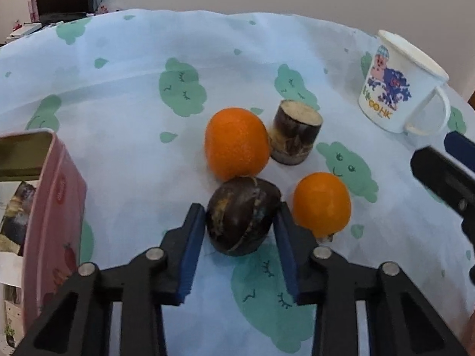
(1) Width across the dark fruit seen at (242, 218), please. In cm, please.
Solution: ~3.3 centimetres
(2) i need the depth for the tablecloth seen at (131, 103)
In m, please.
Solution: ~0.190 metres
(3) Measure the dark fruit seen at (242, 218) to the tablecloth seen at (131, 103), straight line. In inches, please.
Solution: ~5.9 inches
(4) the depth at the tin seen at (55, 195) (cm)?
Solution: ~8.9 centimetres
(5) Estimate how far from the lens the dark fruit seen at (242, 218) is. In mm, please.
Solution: ~104 millimetres
